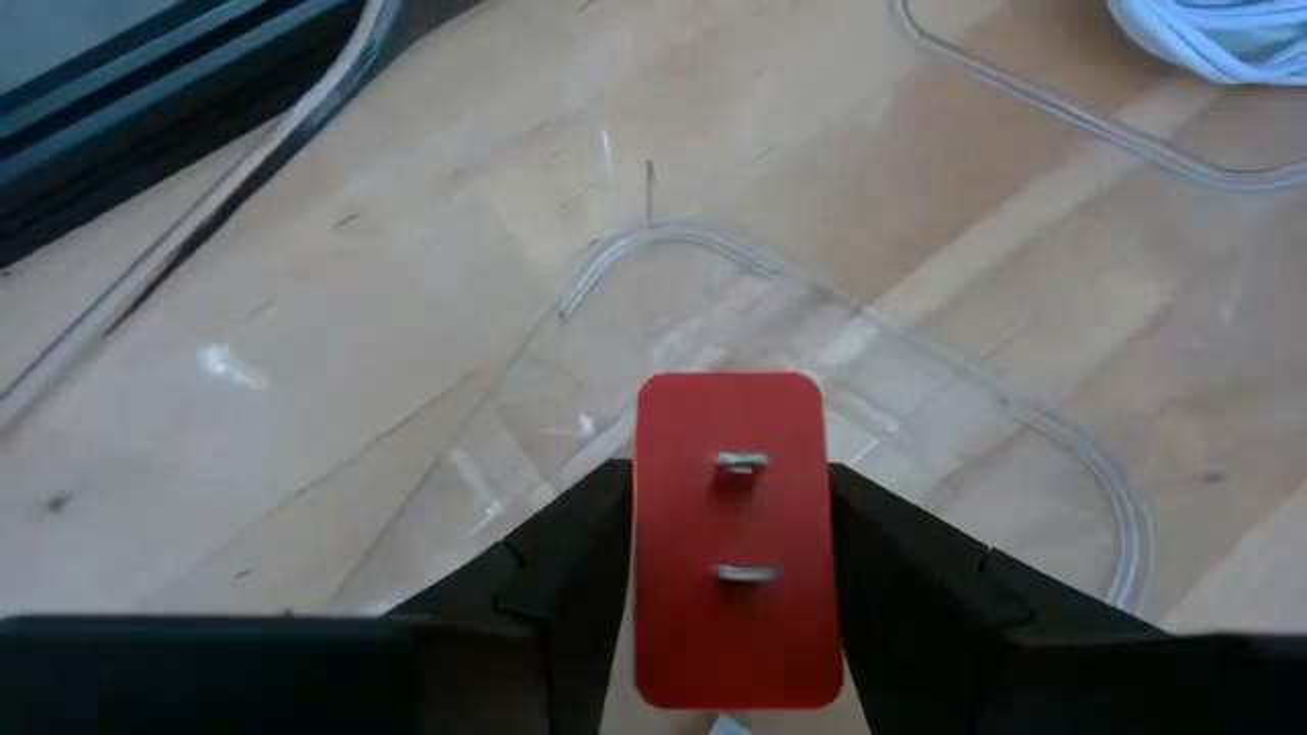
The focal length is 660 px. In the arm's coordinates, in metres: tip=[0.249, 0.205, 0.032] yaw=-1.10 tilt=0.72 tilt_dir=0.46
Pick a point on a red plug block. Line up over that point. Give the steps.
Red plug block: at (738, 535)
Spot straight below the gripper: (720, 489)
Offset right in the picture ≈ 0.001 m
Offset up in the picture ≈ -0.009 m
Picture right, in the arm's axes = (cos(yaw), sin(yaw)) = (cos(-1.10), sin(-1.10)) = (0.454, -0.891)
Picture up, in the arm's axes = (-sin(yaw), cos(yaw)) = (0.891, 0.454)
Move = offset right × picture right + offset up × picture up = 0.001 × (0.454, -0.891) + (-0.009) × (0.891, 0.454) = (-0.008, -0.005) m
Target = tip + move = (0.249, 0.205) + (-0.008, -0.005) = (0.241, 0.200) m
Distance to move = √((-0.008)² + (-0.005)²) = 0.009 m
Lined up before moving (within 0.02 m)? 0.009 < 0.02, so yes
